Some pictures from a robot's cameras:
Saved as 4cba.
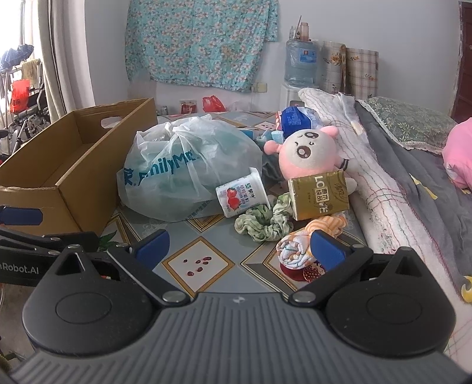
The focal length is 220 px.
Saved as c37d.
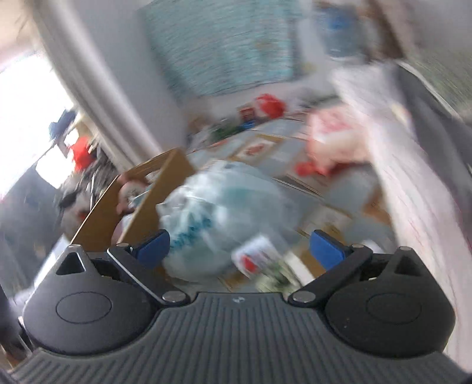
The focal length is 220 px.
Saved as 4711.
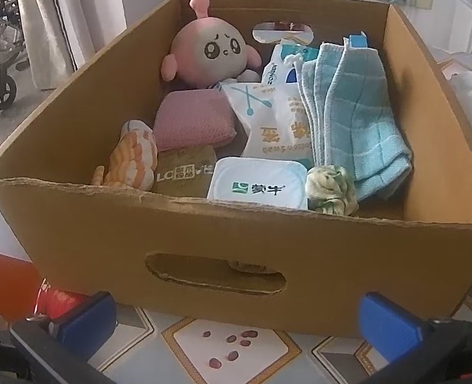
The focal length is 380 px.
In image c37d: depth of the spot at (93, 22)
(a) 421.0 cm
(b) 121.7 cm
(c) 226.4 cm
(b) 121.7 cm
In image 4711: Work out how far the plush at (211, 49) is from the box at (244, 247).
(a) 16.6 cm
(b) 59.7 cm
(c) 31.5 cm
(c) 31.5 cm
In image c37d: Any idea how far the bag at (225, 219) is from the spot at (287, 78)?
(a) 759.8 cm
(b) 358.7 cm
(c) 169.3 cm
(c) 169.3 cm
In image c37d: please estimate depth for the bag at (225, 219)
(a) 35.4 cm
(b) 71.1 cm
(a) 35.4 cm
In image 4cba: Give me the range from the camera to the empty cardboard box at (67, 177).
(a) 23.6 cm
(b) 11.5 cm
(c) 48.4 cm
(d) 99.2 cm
(a) 23.6 cm
